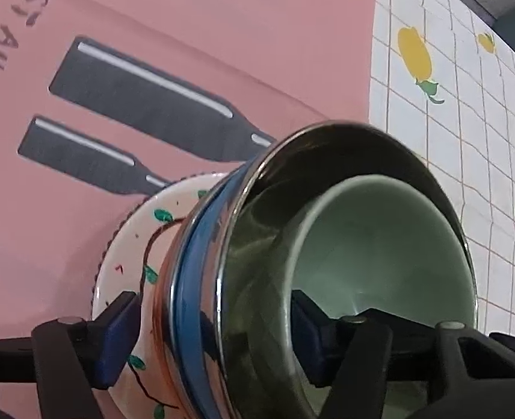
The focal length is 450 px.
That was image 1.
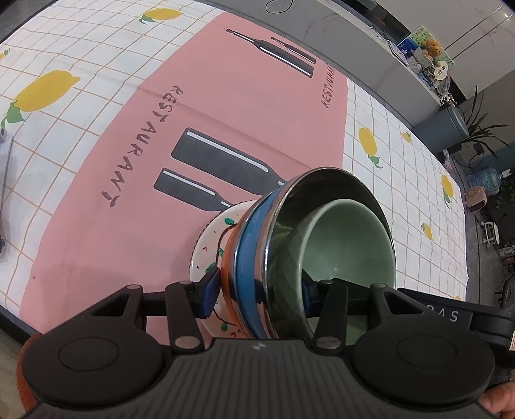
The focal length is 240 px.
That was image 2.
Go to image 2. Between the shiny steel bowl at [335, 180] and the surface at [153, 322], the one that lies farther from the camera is the surface at [153, 322].
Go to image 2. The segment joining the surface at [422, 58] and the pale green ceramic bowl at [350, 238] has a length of 66.9 in.
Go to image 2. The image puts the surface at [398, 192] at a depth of 15.2 in.
